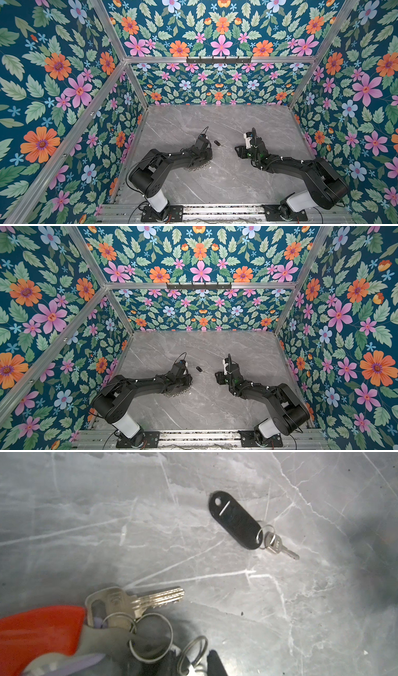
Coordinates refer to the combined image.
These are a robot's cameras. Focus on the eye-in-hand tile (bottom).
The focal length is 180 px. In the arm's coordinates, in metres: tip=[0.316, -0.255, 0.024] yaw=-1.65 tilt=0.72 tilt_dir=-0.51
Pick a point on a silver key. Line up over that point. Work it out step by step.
Silver key: at (136, 599)
Going straight down, the gripper lands at: (183, 655)
Gap right in the picture ≈ -0.029 m
Gap up in the picture ≈ 0.031 m
Picture right, in the arm's axes = (cos(yaw), sin(yaw)) = (cos(-1.65), sin(-1.65)) = (-0.079, -0.997)
Picture up, in the arm's axes = (-sin(yaw), cos(yaw)) = (0.997, -0.079)
Move = gap right * picture right + gap up * picture up = -0.029 * (-0.079, -0.997) + 0.031 * (0.997, -0.079) = (0.033, 0.026) m
Target = tip + move = (0.316, -0.255) + (0.033, 0.026) = (0.349, -0.229) m
Length of the move = sqrt(0.033^2 + 0.026^2) = 0.042 m
Already lined up (within 0.02 m)? 0.042 >= 0.02, so no
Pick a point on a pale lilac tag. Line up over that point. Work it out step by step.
Pale lilac tag: at (60, 671)
Going straight down, the gripper lands at: (183, 655)
Gap right in the picture ≈ -0.061 m
Gap up in the picture ≈ 0.001 m
Picture right, in the arm's axes = (cos(yaw), sin(yaw)) = (cos(-1.65), sin(-1.65)) = (-0.079, -0.997)
Picture up, in the arm's axes = (-sin(yaw), cos(yaw)) = (0.997, -0.079)
Move = gap right * picture right + gap up * picture up = -0.061 * (-0.079, -0.997) + 0.001 * (0.997, -0.079) = (0.006, 0.061) m
Target = tip + move = (0.316, -0.255) + (0.006, 0.061) = (0.322, -0.194) m
Length of the move = sqrt(0.006^2 + 0.061^2) = 0.061 m
Already lined up (within 0.02 m)? 0.061 >= 0.02, so no
